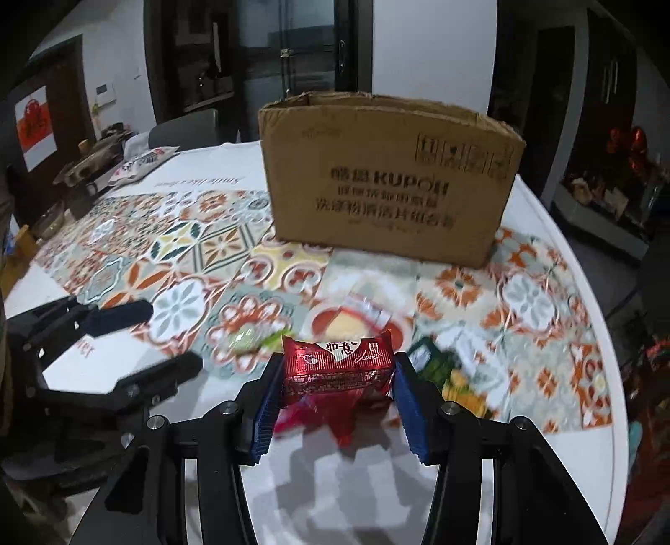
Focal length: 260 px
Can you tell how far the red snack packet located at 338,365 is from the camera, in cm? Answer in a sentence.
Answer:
That's 10.1cm.
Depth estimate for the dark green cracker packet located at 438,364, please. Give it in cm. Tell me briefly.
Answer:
Approximately 16.1cm.
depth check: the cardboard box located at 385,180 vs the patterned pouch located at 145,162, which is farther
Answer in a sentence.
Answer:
I'd go with the patterned pouch.
